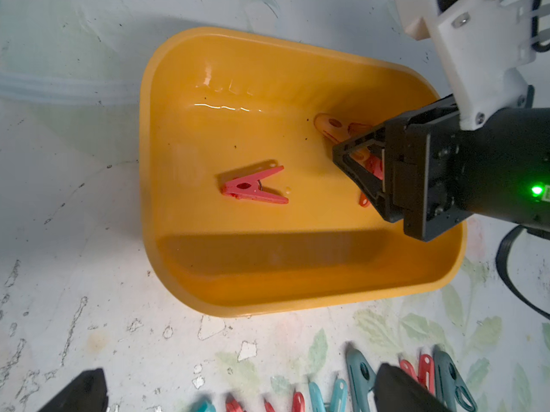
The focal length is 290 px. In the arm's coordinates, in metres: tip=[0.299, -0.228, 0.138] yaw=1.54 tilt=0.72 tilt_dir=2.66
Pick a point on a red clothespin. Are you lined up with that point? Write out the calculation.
Red clothespin: pixel (244, 187)
Spot straight below the gripper: (179, 310)
Gap right in the picture ≈ 0.049 m
Gap up in the picture ≈ 0.088 m
Picture right, in the arm's axes = (cos(yaw), sin(yaw)) = (cos(1.54), sin(1.54)) = (0.031, 1.000)
Picture up, in the arm's axes = (-sin(yaw), cos(yaw)) = (-1.000, 0.031)
Move = gap right × picture right + gap up × picture up = 0.049 × (0.031, 1.000) + 0.088 × (-1.000, 0.031) = (-0.086, 0.052) m
Goal = tip + move = (0.299, -0.228) + (-0.086, 0.052) = (0.213, -0.176) m
Length of the move = √((-0.086)² + 0.052²) = 0.100 m
Lined up (within 0.02 m)? 0.100 ≥ 0.02, so no
